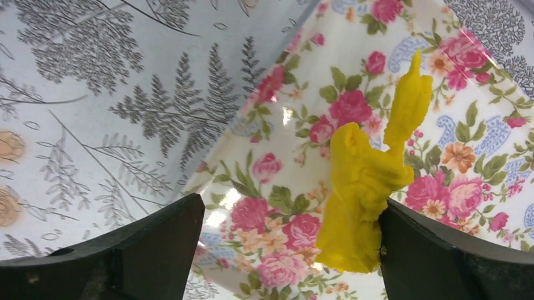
<question>left or right to line up w/ the ragged yellow dough @ 371,173?</question>
<answer>Right.</answer>
<question>left or right to line up w/ the floral tray @ 487,148?</question>
<answer>Right.</answer>
<question>How much does the wrist need to advance for the fingertips to be even with the floral tray @ 487,148? Roughly is fine.</question>
<answer>5 centimeters.</answer>
